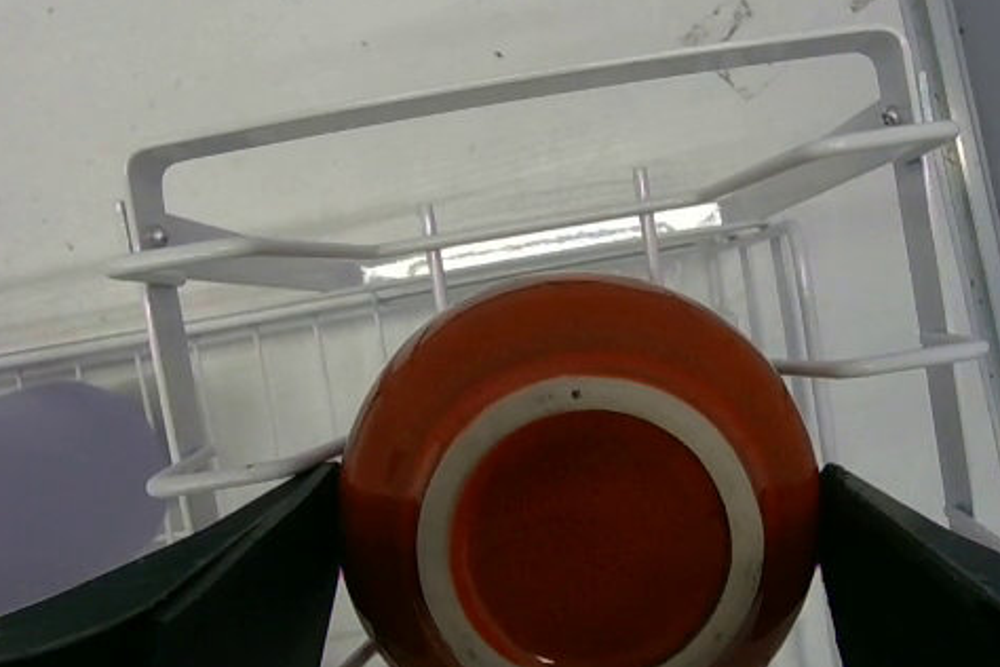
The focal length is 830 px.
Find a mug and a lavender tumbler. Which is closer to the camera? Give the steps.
Mug: pixel (581, 471), depth ≈ 12.1 cm
Lavender tumbler: pixel (20, 501), depth ≈ 27.4 cm
Compare the depths: 12.1 < 27.4
Closer to the camera: mug
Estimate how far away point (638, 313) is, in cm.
12.7
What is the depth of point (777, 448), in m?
0.127
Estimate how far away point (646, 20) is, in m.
0.399
